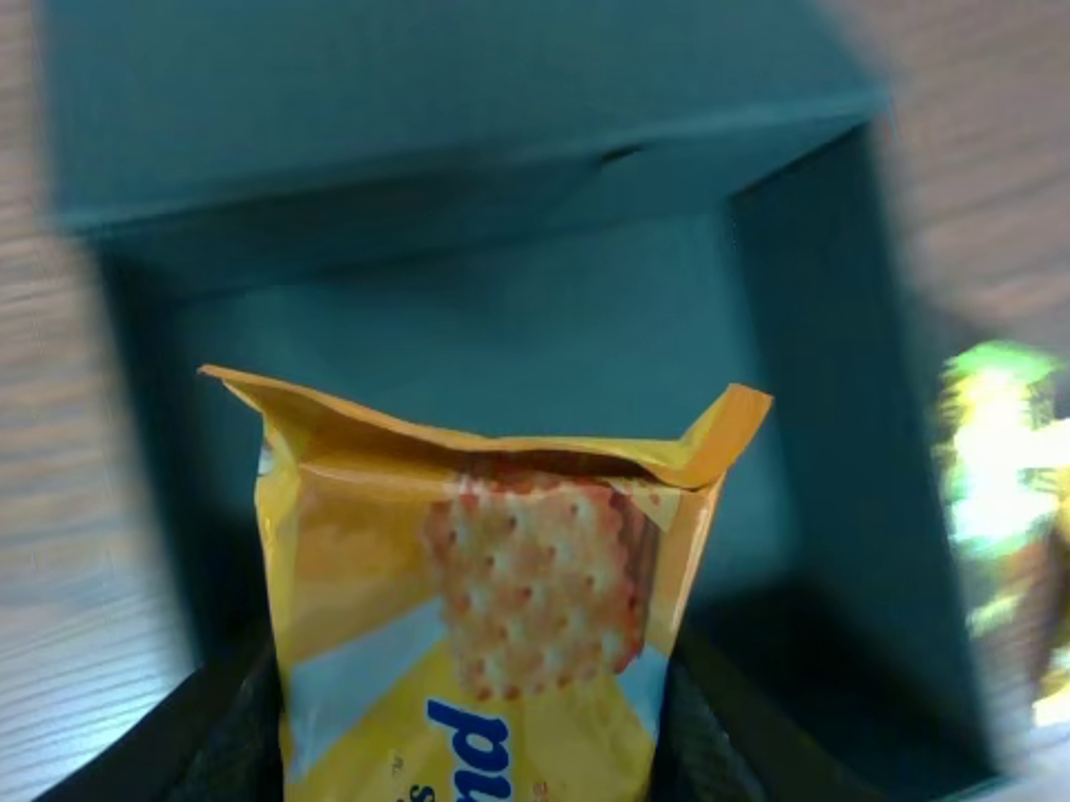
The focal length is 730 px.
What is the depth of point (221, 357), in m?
0.22
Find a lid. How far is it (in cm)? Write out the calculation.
Pixel: (228, 101)
Edges: (50, 113), (870, 113)
Size in the image = 870 - 50 = 820 px
Actual size: about 19.2 cm
Distance from the camera = focal length * actual size / size in the image = 730 * 19.2 / 820 = 17.1 cm
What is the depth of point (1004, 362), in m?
0.28
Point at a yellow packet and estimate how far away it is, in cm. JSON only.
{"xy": [482, 558], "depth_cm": 7.9}
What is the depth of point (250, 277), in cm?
21.5
